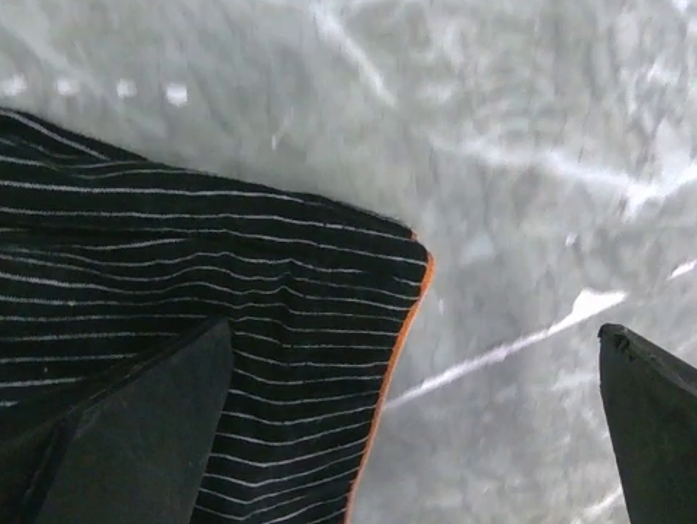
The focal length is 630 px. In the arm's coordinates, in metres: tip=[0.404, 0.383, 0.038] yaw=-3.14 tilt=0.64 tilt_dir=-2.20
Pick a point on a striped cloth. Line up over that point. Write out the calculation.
Striped cloth: at (23, 254)
Where the gripper would land: (386, 305)
Error right in the picture ≈ -0.076 m
Error up in the picture ≈ 0.026 m
Picture right, in the arm's axes = (cos(yaw), sin(yaw)) = (cos(-3.14), sin(-3.14)) = (-1.000, -0.002)
Picture up, in the arm's axes = (-sin(yaw), cos(yaw)) = (0.002, -1.000)
Move = error right * picture right + error up * picture up = -0.076 * (-1.000, -0.002) + 0.026 * (0.002, -1.000) = (0.076, -0.026) m
Target = tip + move = (0.404, 0.383) + (0.076, -0.026) = (0.480, 0.357) m
Length of the move = sqrt(0.076^2 + (-0.026)^2) = 0.080 m
Lined up before the move (within 0.02 m)? 0.080 >= 0.02, so no
